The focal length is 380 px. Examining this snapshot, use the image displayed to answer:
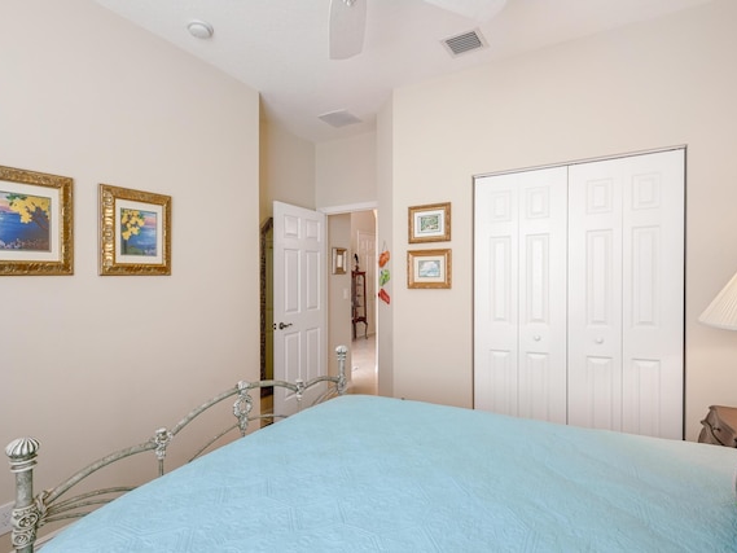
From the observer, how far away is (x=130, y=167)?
88.7 inches

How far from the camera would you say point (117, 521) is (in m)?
0.90

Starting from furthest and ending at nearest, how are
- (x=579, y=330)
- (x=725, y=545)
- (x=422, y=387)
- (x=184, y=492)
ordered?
(x=422, y=387), (x=579, y=330), (x=184, y=492), (x=725, y=545)

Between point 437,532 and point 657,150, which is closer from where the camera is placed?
point 437,532

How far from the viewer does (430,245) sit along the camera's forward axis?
287 centimetres

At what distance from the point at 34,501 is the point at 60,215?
153 centimetres

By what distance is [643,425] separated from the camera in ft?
7.18

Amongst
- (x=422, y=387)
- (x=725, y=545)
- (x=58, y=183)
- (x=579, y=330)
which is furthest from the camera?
(x=422, y=387)

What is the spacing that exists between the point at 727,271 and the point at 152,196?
3.29 m

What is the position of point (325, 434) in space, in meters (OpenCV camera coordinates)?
(-0.15, 0.57, 1.39)

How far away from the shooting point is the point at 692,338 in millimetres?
2061

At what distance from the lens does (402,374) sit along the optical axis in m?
2.96

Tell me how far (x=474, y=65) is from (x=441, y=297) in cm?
167

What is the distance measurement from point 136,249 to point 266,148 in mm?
1717

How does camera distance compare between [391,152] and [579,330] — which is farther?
[391,152]

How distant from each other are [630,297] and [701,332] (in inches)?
14.8

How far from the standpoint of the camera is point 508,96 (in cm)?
258

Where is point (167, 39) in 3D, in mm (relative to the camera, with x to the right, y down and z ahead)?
(-1242, -1471, 2402)

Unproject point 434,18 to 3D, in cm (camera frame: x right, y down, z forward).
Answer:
(38, -148, 218)

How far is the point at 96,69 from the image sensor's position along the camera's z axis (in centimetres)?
209

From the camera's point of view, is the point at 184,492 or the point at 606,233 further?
the point at 606,233

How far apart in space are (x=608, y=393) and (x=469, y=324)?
93cm

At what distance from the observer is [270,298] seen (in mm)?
3645
